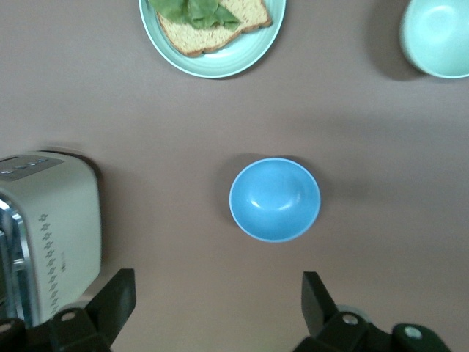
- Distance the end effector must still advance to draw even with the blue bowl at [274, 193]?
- 12.0in or so.
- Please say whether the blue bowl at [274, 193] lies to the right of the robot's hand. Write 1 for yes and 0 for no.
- 1
